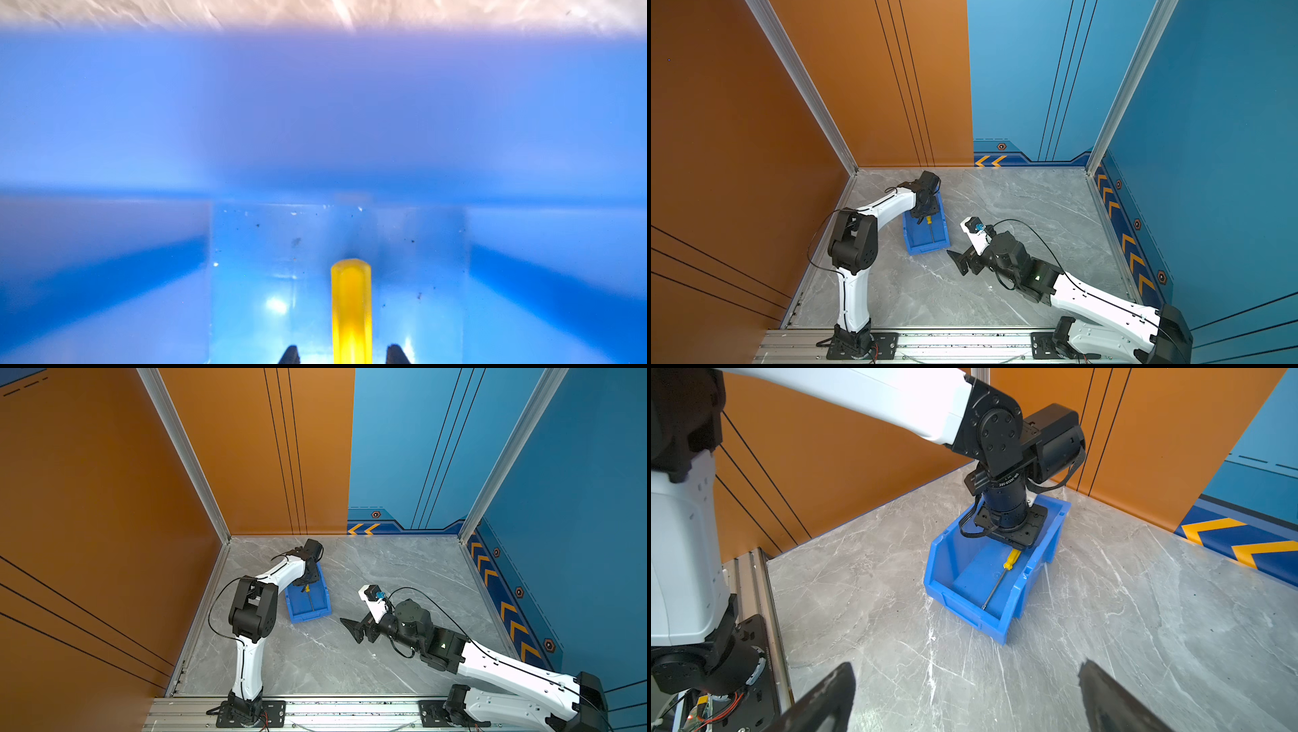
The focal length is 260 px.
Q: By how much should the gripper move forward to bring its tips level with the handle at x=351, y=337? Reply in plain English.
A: The gripper's remaining advance to be level with the handle at x=351, y=337 is 1.8 centimeters.
